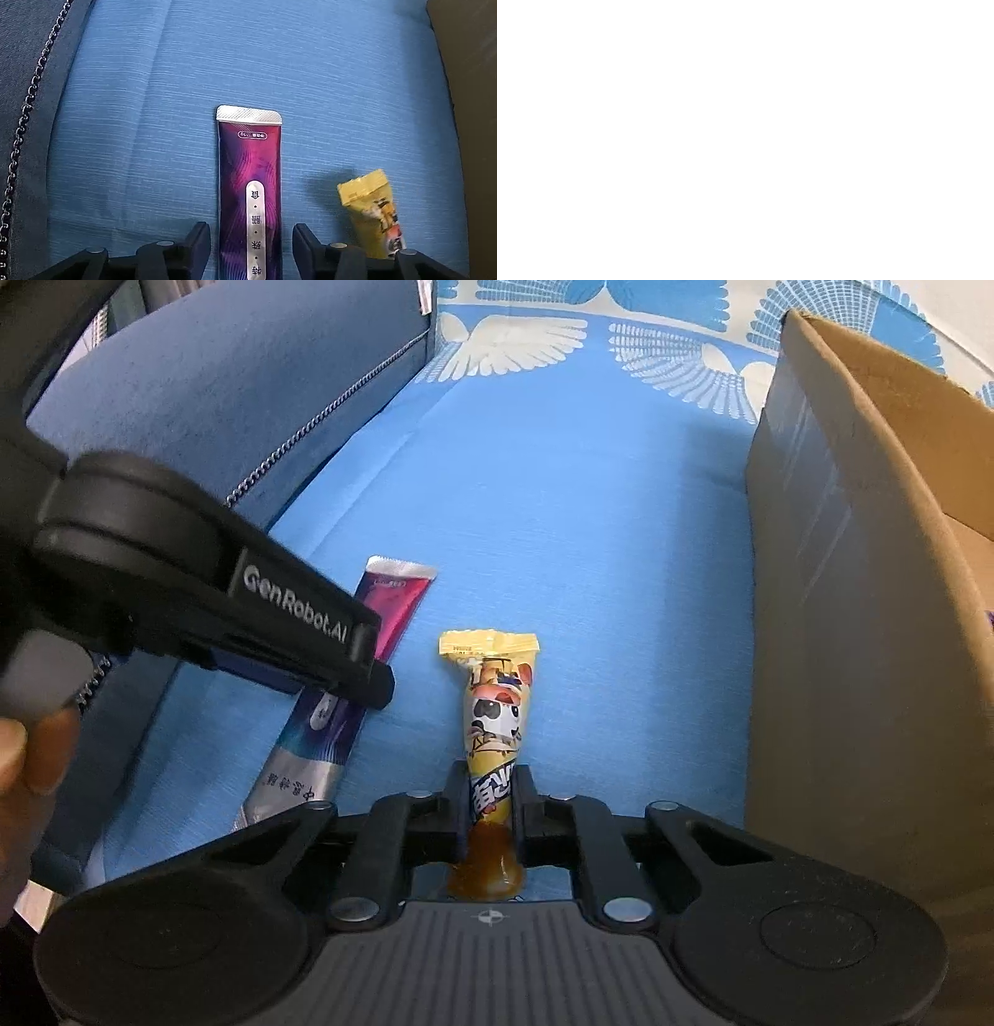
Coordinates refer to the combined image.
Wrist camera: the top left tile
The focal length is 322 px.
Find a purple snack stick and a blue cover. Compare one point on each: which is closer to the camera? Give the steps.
Purple snack stick: pixel (250, 209), depth: about 17.6 cm
Blue cover: pixel (261, 36), depth: about 23.0 cm
Compare the depths: 17.6 < 23.0
Closer to the camera: purple snack stick
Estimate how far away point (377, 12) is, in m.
0.269
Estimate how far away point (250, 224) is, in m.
0.173
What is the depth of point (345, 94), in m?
0.229
